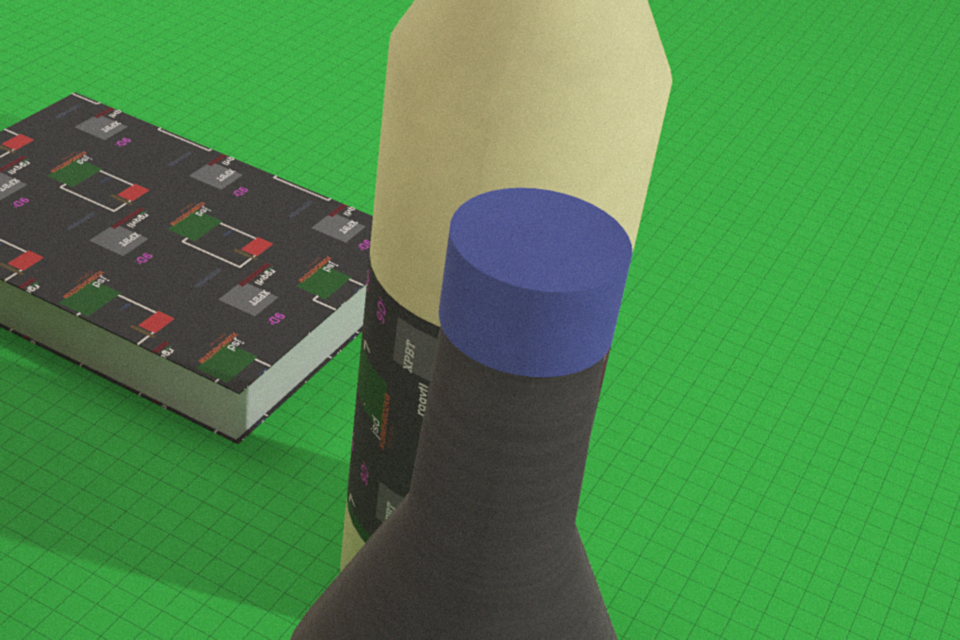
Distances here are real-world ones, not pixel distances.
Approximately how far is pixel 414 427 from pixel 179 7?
56.5 cm

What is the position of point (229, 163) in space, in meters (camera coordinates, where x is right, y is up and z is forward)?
(-0.133, 0.083, 0.742)

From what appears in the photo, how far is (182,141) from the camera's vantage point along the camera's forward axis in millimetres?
754

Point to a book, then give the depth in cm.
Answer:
[173, 264], 66.4 cm

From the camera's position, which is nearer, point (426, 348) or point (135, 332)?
point (426, 348)

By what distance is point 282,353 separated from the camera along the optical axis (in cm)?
62.2

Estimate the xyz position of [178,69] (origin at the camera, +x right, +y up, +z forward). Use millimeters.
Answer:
(-189, 157, 879)

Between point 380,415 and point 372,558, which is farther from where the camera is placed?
point 380,415

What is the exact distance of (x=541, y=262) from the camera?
0.725 feet

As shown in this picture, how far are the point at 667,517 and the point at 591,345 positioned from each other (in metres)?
0.401

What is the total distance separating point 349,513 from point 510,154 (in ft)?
0.618

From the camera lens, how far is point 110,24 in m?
0.916

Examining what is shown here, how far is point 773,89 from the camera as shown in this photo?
0.961 m

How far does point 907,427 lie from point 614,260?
50.0 centimetres

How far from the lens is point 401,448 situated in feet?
1.584

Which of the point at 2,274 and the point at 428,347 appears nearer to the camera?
the point at 428,347

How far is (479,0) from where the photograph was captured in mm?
397

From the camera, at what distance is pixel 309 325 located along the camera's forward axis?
2.100 ft
